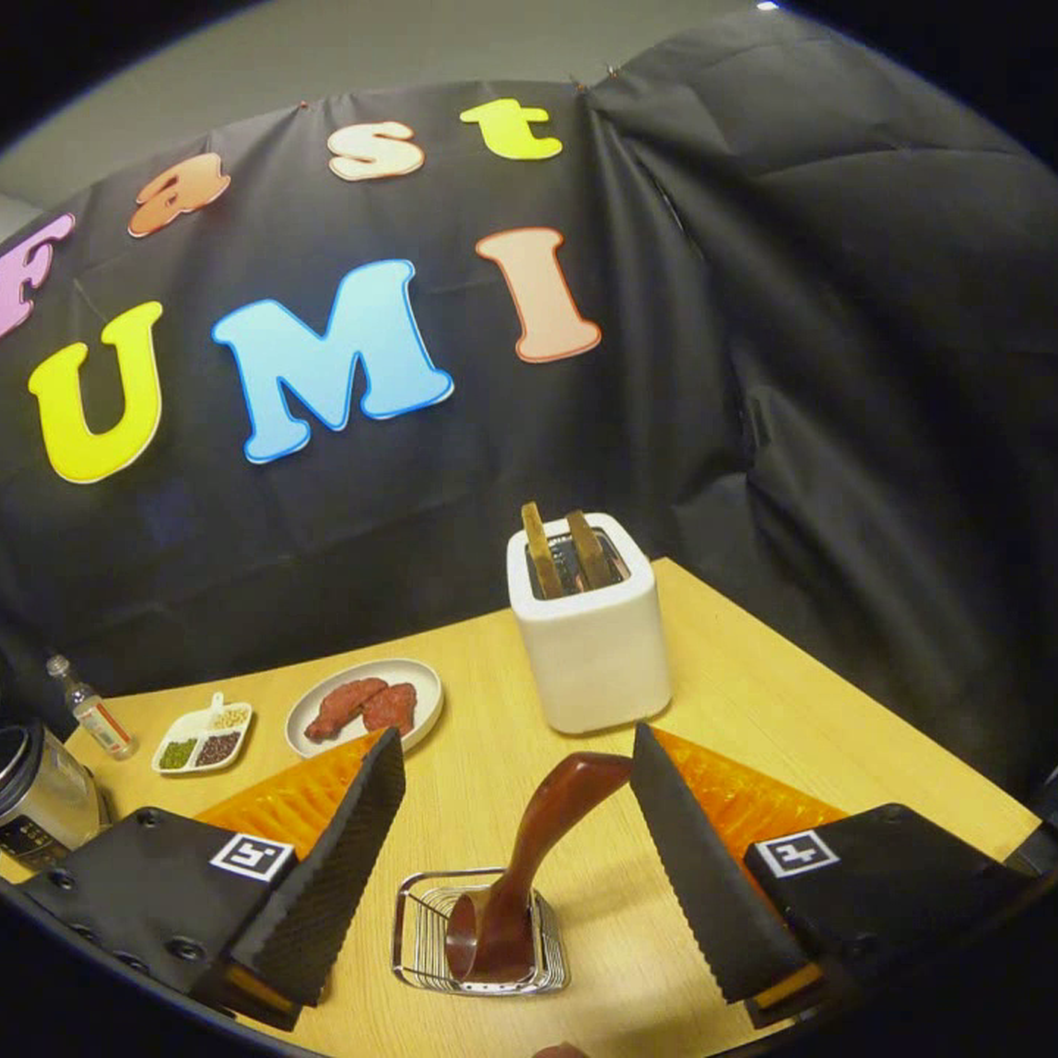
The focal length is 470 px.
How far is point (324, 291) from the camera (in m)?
0.656
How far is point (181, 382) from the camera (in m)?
0.614
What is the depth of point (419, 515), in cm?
78.3
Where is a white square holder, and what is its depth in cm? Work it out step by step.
Pixel: (594, 629)
Edge pixels: (524, 642), (657, 604)
Size in the image = sqrt((657 - 524)^2 + (642 - 604)^2) = 138 px
Physical size: about 11.1 cm
Depth = focal length * physical size / size in the image = 470 * 11.1 / 138 = 37.8 cm
